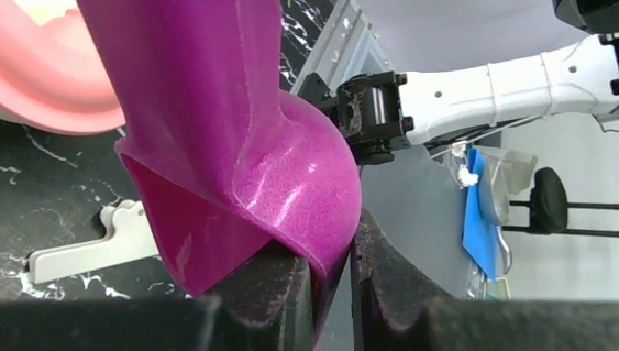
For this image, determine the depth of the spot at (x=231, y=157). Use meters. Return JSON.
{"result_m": 0.088}
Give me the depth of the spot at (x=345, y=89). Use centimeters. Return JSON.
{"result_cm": 47.7}
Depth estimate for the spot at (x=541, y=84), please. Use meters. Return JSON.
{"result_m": 0.411}
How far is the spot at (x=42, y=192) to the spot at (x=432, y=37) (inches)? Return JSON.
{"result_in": 23.2}
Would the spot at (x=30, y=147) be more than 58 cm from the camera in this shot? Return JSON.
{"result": false}
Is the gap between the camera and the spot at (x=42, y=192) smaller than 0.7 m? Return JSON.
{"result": true}
